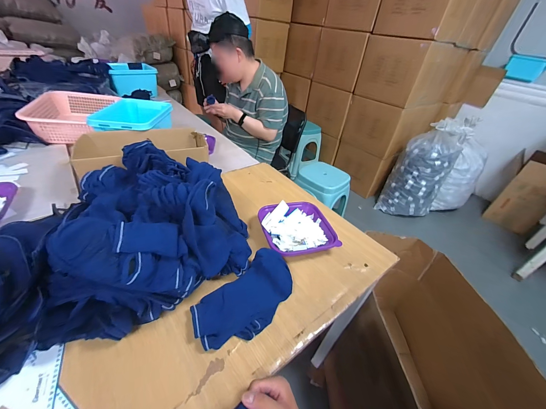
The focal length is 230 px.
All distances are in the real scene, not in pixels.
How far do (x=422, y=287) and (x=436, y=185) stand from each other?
3.319 feet

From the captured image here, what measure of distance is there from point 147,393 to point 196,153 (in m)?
0.531

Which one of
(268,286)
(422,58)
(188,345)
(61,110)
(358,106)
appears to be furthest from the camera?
(358,106)

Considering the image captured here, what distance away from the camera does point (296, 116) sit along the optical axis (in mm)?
1572

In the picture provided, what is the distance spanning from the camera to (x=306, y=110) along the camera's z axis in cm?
236.2

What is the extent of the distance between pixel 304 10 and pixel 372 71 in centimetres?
88.5

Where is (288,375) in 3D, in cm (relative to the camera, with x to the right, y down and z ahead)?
(6.8, 74.3, 101.2)

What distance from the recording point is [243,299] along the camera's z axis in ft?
1.497

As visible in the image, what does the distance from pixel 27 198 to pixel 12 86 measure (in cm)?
78.2

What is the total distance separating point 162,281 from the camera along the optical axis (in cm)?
36.5

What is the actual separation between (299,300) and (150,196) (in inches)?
14.31

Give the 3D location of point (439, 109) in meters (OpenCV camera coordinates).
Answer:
(1.424, -0.814, 2.001)

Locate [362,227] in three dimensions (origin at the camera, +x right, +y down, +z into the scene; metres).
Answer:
(0.809, 0.206, 2.113)

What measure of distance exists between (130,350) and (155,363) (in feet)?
0.162

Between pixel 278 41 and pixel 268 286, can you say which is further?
pixel 278 41

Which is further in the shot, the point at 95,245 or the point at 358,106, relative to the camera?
the point at 358,106

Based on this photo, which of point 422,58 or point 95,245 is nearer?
point 95,245

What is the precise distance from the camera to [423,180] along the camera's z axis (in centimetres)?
175.7

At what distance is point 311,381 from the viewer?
3.255ft

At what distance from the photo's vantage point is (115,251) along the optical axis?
363mm

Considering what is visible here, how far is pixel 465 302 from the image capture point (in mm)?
866

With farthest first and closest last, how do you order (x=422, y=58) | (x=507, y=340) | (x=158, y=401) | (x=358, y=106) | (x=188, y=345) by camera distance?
(x=358, y=106)
(x=422, y=58)
(x=507, y=340)
(x=188, y=345)
(x=158, y=401)

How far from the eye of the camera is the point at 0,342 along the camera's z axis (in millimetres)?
338
